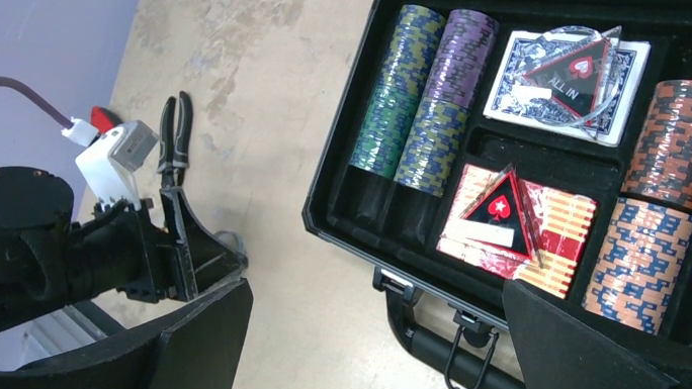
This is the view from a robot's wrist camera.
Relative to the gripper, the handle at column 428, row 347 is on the right.
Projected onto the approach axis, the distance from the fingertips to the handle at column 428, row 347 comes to 65 mm.
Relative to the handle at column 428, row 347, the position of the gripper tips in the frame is higher.
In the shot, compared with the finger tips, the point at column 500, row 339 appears lower.
